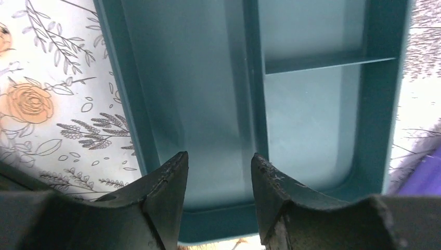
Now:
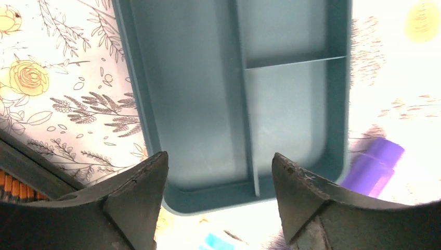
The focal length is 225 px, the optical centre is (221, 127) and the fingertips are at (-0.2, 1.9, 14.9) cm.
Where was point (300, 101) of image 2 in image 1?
[328, 110]
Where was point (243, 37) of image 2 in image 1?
[263, 37]
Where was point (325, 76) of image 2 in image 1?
[361, 80]
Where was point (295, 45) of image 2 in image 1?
[326, 42]
